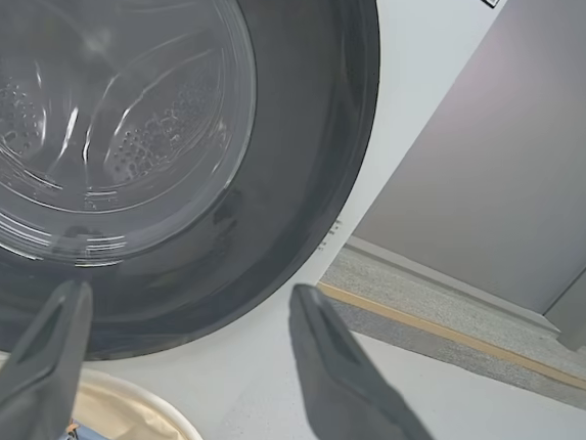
**How far is pixel (187, 50) from where the picture was taken, in m?**
0.41 meters

**does the camera sit more than 0.76 meters from pixel (514, 218)
Answer yes or no.**
Yes

**Which has more distance from the camera: pixel (418, 327) or pixel (490, 234)?**
Pixel (490, 234)

**Depth to pixel (413, 193), please. Measure in m.**
1.53 meters

**How far is it from pixel (514, 218) over to pixel (55, 49), in m?**
1.52 meters

